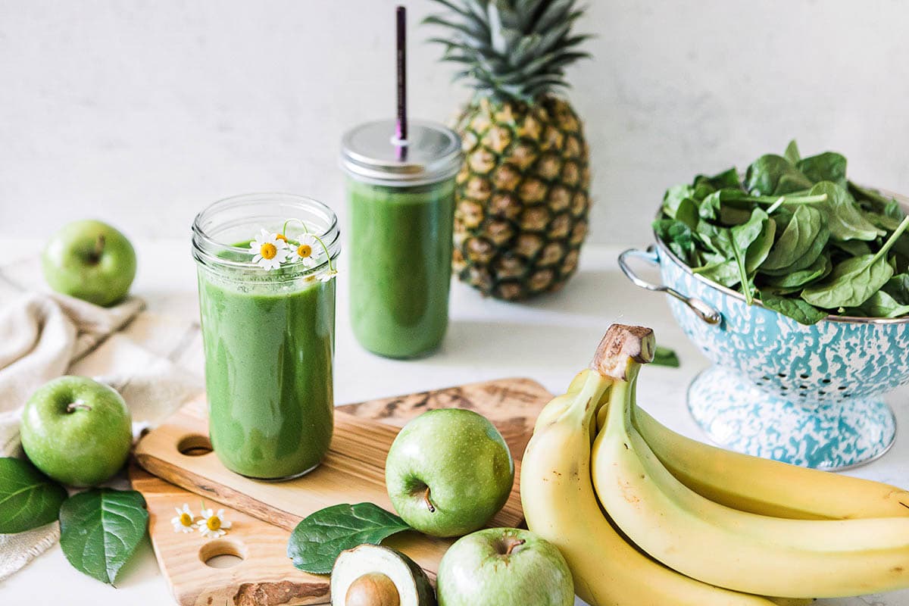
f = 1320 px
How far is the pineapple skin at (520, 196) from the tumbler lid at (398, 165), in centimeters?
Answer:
13.0
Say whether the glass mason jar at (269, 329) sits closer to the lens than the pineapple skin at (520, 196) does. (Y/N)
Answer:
Y
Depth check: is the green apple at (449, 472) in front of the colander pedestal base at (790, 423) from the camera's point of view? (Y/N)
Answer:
Y
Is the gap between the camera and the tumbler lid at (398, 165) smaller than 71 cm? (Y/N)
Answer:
N
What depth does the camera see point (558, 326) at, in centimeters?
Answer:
106.0
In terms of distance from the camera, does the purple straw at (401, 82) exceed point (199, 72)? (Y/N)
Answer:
N
